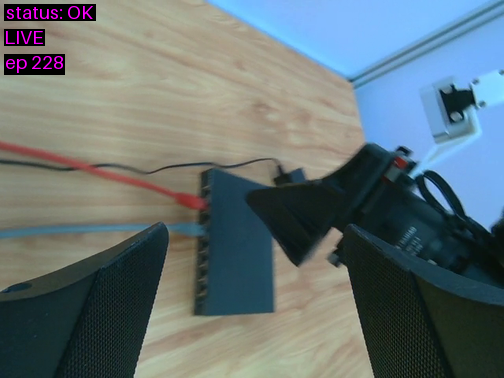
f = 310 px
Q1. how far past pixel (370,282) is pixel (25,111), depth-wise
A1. 13.6 cm

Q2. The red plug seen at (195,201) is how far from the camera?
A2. 33.0 cm

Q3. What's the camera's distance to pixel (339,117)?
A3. 67.0 cm

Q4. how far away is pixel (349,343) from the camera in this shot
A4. 50.1 cm

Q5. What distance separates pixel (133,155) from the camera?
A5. 31.0 cm

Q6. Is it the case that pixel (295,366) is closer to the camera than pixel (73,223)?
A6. no

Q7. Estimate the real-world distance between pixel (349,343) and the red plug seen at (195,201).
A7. 36.7 cm

